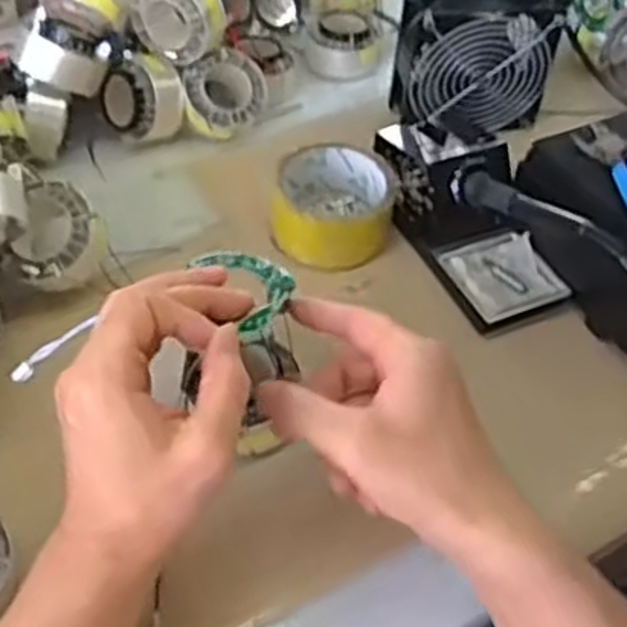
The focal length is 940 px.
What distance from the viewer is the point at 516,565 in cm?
42.6

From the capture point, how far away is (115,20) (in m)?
0.692

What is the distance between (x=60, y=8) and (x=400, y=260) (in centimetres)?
31.5

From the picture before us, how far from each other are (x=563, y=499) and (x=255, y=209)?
0.294m

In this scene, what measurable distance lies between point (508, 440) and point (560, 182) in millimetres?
172

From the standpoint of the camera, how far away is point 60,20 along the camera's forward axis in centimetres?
68.6

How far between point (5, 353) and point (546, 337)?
346mm

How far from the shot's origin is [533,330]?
62.8 centimetres

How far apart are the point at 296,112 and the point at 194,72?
0.342 feet

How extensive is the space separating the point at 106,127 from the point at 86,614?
0.419 m

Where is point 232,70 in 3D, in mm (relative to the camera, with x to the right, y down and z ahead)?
(-64, -193, 733)

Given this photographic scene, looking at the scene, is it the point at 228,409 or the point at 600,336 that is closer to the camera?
the point at 228,409

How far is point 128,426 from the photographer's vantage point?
415 mm

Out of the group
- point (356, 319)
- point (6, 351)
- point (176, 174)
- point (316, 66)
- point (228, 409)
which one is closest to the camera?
point (228, 409)

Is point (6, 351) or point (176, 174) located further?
point (176, 174)

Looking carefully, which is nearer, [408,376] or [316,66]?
[408,376]

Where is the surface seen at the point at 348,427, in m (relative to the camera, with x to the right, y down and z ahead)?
(0.017, 0.052, 0.445)

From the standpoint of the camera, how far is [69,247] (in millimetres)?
591

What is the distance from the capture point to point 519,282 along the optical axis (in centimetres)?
63.6

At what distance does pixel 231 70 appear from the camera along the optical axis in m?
0.732

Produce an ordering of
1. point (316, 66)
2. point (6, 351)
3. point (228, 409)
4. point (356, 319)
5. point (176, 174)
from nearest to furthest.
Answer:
point (228, 409) < point (356, 319) < point (6, 351) < point (176, 174) < point (316, 66)

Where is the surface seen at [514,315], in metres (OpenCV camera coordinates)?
(0.134, 0.000, 0.624)

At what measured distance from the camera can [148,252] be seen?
2.117 feet
